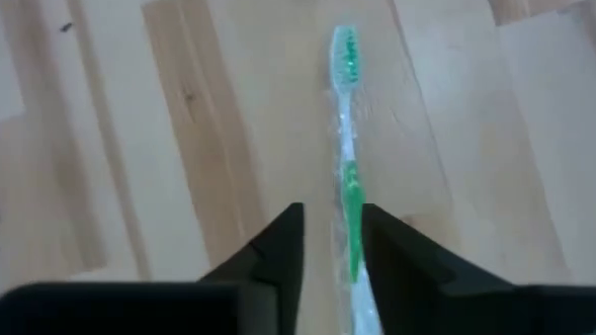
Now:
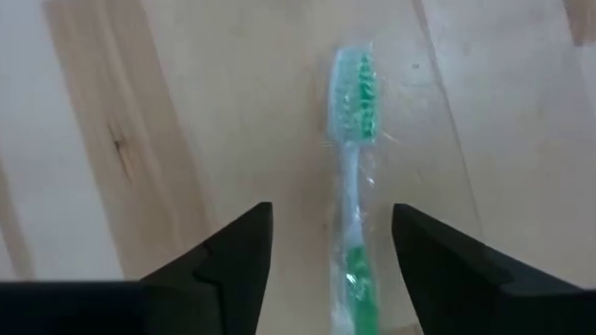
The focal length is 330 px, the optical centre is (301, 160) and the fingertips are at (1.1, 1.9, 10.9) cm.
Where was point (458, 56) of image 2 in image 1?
[419, 33]
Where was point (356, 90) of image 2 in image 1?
[346, 51]
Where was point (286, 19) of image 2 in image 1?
[300, 10]
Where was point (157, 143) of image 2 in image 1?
[215, 98]
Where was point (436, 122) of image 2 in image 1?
[404, 78]
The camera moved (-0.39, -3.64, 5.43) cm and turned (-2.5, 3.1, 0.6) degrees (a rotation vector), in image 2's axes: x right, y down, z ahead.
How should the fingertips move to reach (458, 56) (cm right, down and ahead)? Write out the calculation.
In image 1: (419, 33)
Lens distortion: small
Corrected for the turn = (419, 33) rotated by (2.5, -3.1, -0.6) degrees = (400, 17)
Shift in x = 400 - 458 = -58 px
Pixels from centre = 400 - 301 = 99 px
Depth = (focal length · move right - pixels from centre · move ahead) / shift = (330 · (-0.39) - 99 · 5.43) / (-58) = (-128.7 - 537.57) / (-58) = -666.27 / (-58) = 11.5 cm
Right of the camera = (x - centre x) · depth / focal length = (458 - 301) · 11.5 / 330 = 5.5 cm
Down from the camera = (y - centre y) · depth / focal length = (56 - 160) · 11.5 / 330 = -3.6 cm
Offset = (right, down, depth) - fingertips = (5.5, -3.6, 11.5) - (1.1, 1.9, 10.9) = (4.4, -5.5, 0.6) cm
Between the fingers? no
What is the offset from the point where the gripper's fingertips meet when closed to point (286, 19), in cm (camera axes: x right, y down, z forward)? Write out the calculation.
In image 1: (300, 10)
Lens distortion: small
Corrected for the turn = (300, 10) rotated by (2.5, -3.1, -0.6) degrees = (280, -8)
Shift in y = -8 - 19 = -27 px
Pixels from centre = -8 - 160 = -168 px
Depth = (focal length · move down - pixels from centre · move ahead) / shift = (330 · (-3.64) - (-168) · 5.43) / (-27) = (-1201.2 - (-912.24)) / (-27) = -288.96 / (-27) = 10.7 cm
Right of the camera = (x - centre x) · depth / focal length = (286 - 301) · 10.7 / 330 = -0.5 cm
Down from the camera = (y - centre y) · depth / focal length = (19 - 160) · 10.7 / 330 = -4.6 cm
Offset = (right, down, depth) - fingertips = (-0.5, -4.6, 10.7) - (1.1, 1.9, 10.9) = (-1.6, -6.5, -0.2) cm
Between the fingers? no
